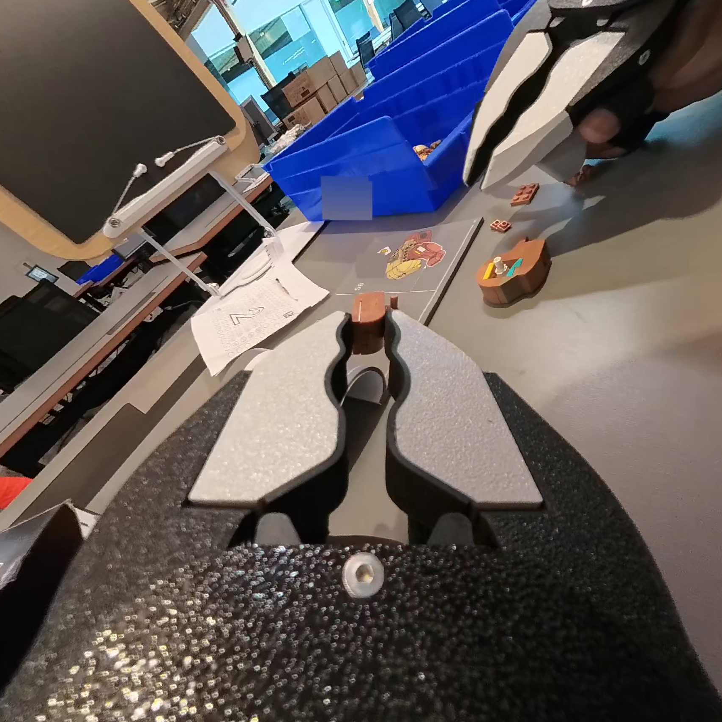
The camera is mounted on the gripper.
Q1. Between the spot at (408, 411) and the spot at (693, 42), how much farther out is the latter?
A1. The spot at (693, 42) is 8.6 cm farther back.

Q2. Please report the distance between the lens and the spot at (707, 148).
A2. Maybe 20.9 cm.

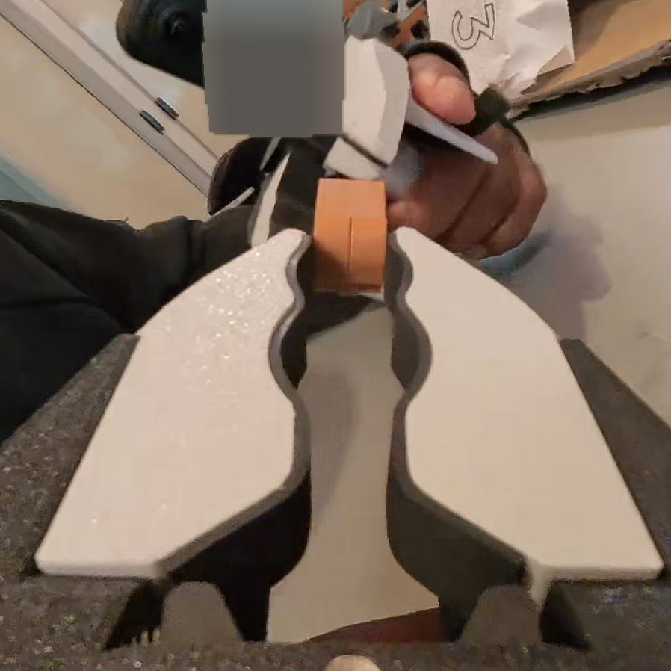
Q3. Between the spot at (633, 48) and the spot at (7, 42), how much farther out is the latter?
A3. The spot at (7, 42) is 254.8 cm farther back.

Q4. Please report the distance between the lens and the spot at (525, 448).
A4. Maybe 7.8 cm.

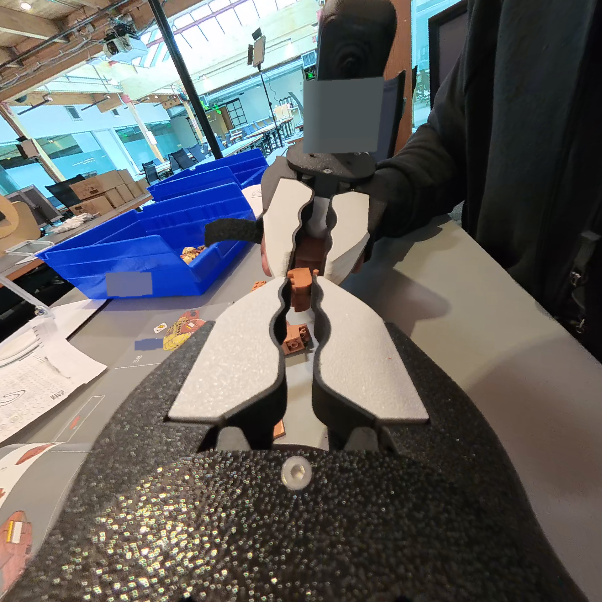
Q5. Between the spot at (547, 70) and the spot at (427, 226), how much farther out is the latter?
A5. The spot at (427, 226) is 18.3 cm farther back.

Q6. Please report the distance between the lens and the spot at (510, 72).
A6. Maybe 19.4 cm.

